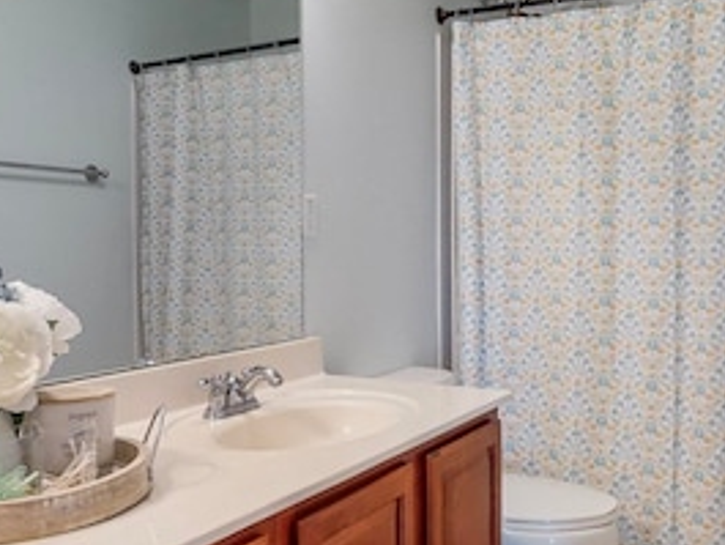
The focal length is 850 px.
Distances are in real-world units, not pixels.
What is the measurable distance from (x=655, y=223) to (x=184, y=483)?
1.80 metres

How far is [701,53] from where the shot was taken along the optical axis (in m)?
2.51

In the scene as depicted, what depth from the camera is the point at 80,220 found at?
1.58m

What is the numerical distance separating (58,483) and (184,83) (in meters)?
1.01

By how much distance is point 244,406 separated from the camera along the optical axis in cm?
175

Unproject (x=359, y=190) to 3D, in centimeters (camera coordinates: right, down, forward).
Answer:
(-2, -24, 241)

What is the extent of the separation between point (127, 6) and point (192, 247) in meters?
0.53

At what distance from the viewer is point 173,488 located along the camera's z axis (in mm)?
1211

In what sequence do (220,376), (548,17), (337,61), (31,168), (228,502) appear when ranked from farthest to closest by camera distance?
1. (548,17)
2. (337,61)
3. (220,376)
4. (31,168)
5. (228,502)

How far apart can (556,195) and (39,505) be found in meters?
2.04

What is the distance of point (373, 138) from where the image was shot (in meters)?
2.49

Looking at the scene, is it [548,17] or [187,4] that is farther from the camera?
[548,17]

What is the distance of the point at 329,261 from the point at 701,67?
47.9 inches

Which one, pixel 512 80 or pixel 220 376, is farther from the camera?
pixel 512 80

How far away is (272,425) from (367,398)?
24cm

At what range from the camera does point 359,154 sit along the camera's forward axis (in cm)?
241

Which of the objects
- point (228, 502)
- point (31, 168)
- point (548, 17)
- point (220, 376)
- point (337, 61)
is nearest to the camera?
point (228, 502)

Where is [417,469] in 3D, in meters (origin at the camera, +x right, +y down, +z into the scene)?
(0.10, 0.36, 1.62)

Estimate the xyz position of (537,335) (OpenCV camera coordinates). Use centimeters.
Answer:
(54, 19, 274)

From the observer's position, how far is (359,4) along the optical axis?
7.82 ft

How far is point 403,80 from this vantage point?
2.65 meters

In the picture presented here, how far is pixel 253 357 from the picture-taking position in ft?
6.52

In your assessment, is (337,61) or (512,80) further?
(512,80)
